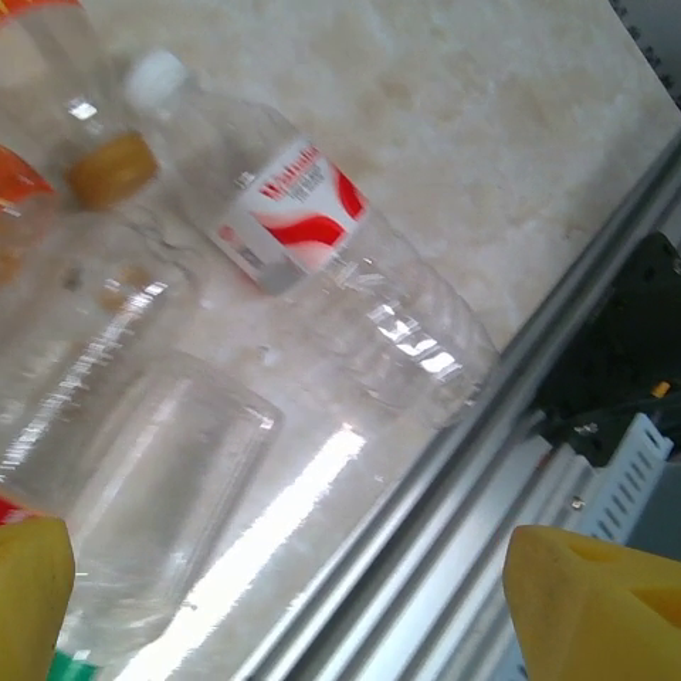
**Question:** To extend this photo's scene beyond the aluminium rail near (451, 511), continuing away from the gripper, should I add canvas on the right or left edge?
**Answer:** Right

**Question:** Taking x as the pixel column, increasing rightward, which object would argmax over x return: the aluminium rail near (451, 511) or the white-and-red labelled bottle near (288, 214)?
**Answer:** The aluminium rail

